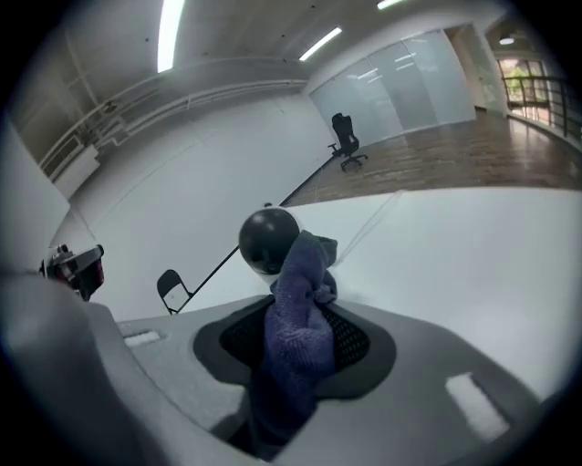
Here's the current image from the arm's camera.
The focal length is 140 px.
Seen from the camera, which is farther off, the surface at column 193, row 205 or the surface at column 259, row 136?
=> The surface at column 259, row 136
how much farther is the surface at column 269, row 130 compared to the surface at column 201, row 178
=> 0.61 metres
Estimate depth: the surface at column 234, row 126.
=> 2.30 metres
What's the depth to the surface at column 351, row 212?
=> 0.25 metres
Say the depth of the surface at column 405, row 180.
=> 1.30 metres
